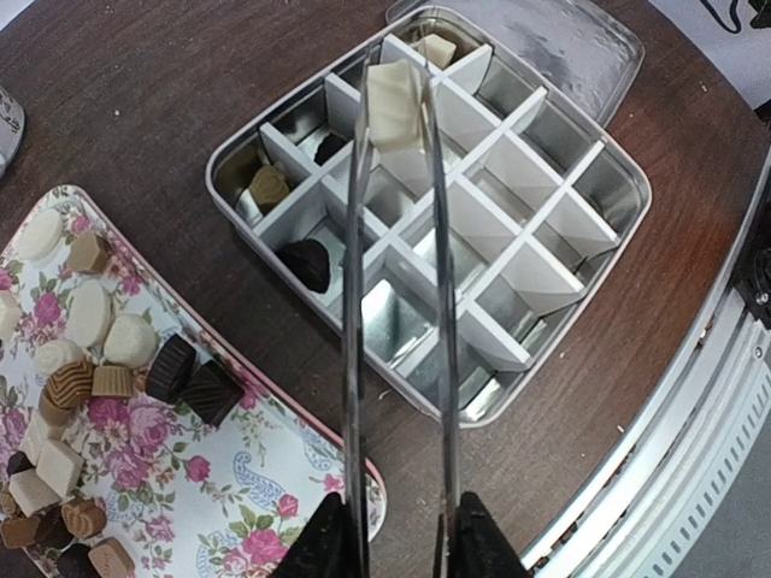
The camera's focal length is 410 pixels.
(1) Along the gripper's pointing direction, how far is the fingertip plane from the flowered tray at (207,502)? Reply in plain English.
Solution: Ignoring sideways offset, the flowered tray at (207,502) is ahead of the fingertips along the gripper's axis by 6.3 cm.
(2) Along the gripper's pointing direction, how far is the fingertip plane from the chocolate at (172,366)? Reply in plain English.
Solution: Ignoring sideways offset, the chocolate at (172,366) is ahead of the fingertips along the gripper's axis by 8.9 cm.
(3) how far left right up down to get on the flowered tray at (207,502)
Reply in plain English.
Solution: In the plane normal to the approach direction, the tool must move to align with the flowered tray at (207,502) by 10.7 cm left and 9.5 cm down.
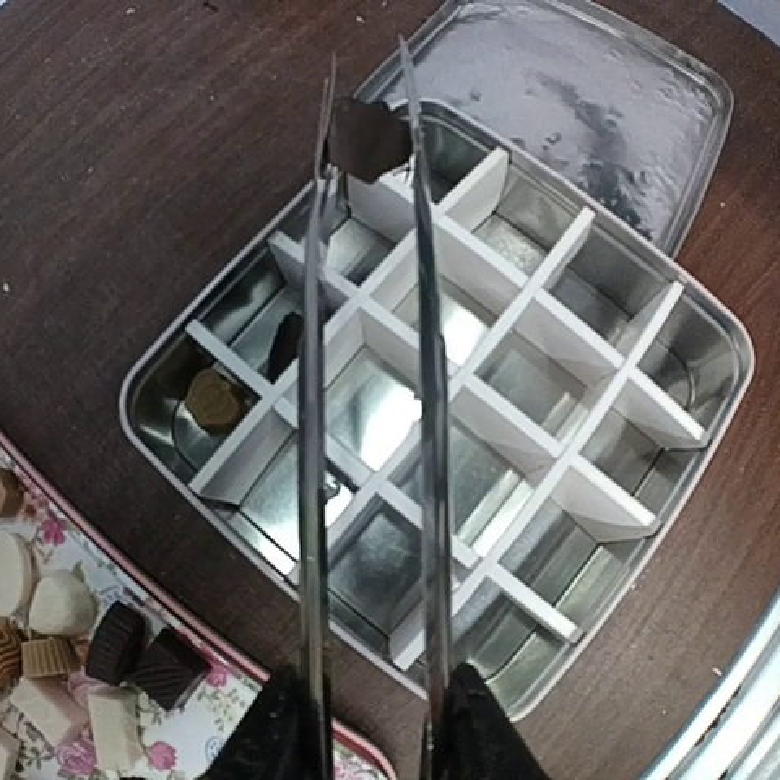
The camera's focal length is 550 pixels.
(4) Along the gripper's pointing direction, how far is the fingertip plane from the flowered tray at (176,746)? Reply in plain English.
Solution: Ignoring sideways offset, the flowered tray at (176,746) is ahead of the fingertips along the gripper's axis by 5.6 cm.
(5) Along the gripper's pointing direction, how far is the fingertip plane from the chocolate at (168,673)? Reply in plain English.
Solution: Ignoring sideways offset, the chocolate at (168,673) is ahead of the fingertips along the gripper's axis by 6.8 cm.
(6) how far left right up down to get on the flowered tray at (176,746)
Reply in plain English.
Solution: In the plane normal to the approach direction, the tool must move to align with the flowered tray at (176,746) by 8.6 cm left and 13.3 cm down.
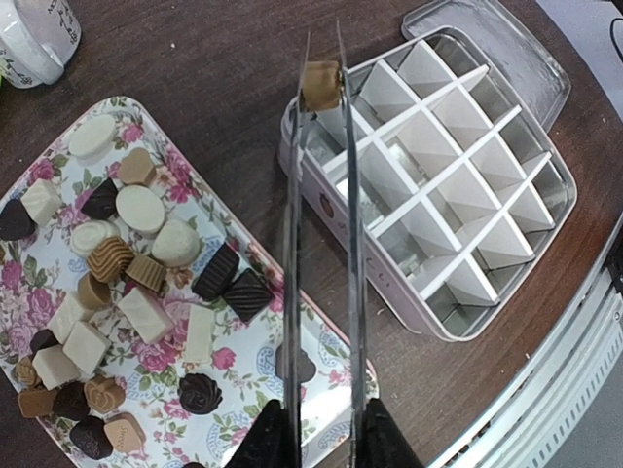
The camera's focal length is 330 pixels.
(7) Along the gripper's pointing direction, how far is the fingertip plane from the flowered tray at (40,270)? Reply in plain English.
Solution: Ignoring sideways offset, the flowered tray at (40,270) is ahead of the fingertips along the gripper's axis by 9.3 cm.
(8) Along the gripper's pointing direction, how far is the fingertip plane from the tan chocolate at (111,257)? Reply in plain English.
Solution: Ignoring sideways offset, the tan chocolate at (111,257) is ahead of the fingertips along the gripper's axis by 8.8 cm.
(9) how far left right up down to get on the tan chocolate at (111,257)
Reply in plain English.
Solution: In the plane normal to the approach direction, the tool must move to align with the tan chocolate at (111,257) by 12.8 cm left and 0.8 cm up.
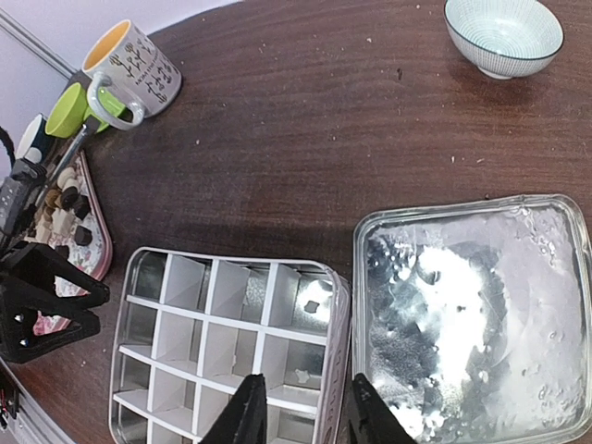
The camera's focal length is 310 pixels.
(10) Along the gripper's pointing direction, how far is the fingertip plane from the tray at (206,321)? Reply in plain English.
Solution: Ignoring sideways offset, the tray at (206,321) is ahead of the fingertips along the gripper's axis by 9.5 cm.
